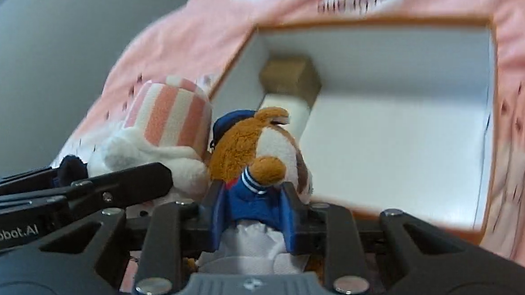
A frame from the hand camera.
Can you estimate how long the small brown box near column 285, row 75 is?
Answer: roughly 3.2 in
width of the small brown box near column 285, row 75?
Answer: roughly 2.1 in
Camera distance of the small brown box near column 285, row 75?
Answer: roughly 16.7 in
